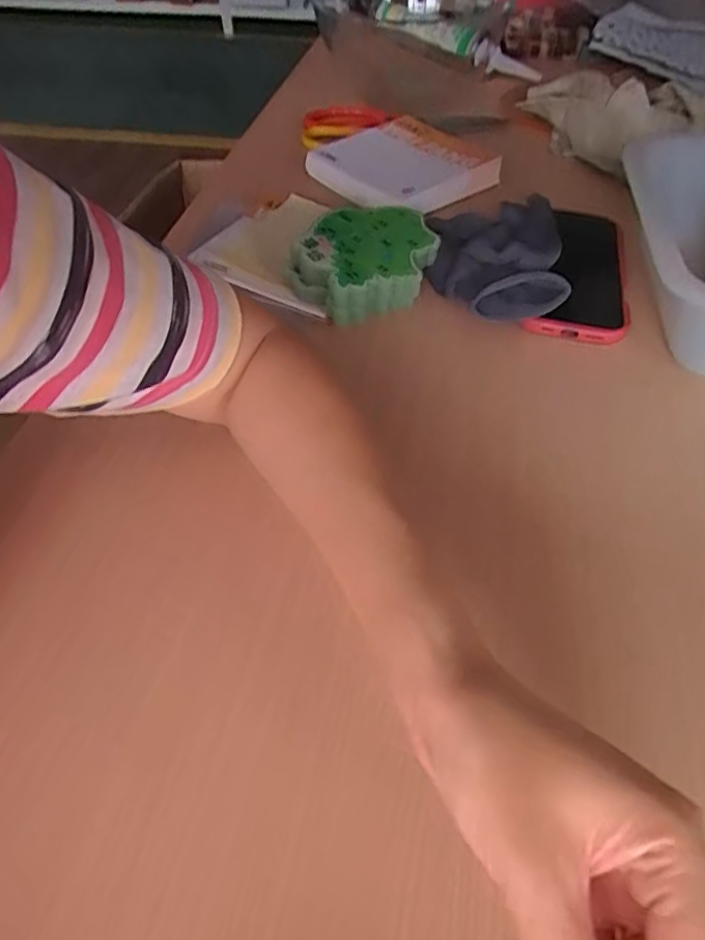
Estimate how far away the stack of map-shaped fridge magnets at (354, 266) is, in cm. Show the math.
Edge pixels: (289, 259), (435, 259)
Physical size: about 11.2 cm
Size in the image = 435 - 289 = 146 px
Focal length: about 640 px
Distance from the camera = focal length * physical size / size in the image = 640 * 11.2 / 146 = 49.1 cm
